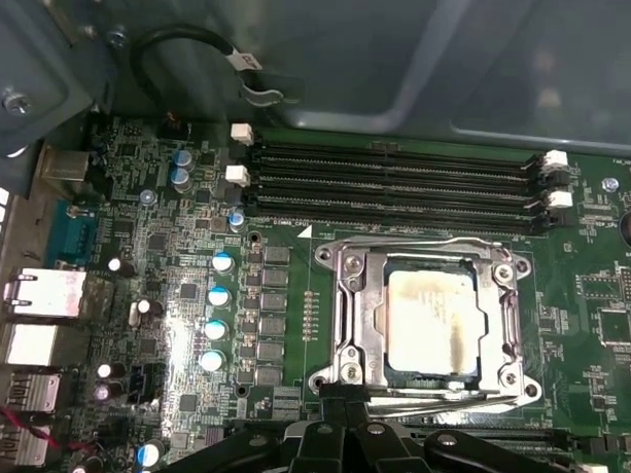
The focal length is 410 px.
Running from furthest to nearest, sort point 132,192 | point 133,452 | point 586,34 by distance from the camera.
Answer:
point 132,192 > point 133,452 > point 586,34

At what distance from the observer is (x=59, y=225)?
173mm

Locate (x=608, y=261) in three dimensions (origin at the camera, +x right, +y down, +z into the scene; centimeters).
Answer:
(14.6, 1.3, 19.9)

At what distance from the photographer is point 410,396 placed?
0.562ft

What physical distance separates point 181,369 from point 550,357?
16.5 cm

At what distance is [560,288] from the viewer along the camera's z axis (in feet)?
0.633

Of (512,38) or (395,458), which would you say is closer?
(395,458)

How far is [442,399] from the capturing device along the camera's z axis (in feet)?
0.567

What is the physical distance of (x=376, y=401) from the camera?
0.169 meters

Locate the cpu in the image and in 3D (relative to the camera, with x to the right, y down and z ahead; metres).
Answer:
(429,321), at (0.050, 0.037, 0.176)

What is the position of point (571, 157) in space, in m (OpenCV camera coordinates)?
(0.135, -0.042, 0.213)

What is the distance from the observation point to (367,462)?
9.6 cm

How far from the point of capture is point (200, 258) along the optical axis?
0.184m

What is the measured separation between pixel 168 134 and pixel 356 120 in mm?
92

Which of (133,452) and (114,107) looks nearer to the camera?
(133,452)

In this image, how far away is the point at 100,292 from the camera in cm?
16.4

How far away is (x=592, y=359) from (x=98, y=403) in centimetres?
21.9

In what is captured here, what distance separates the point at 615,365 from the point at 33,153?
0.267 metres
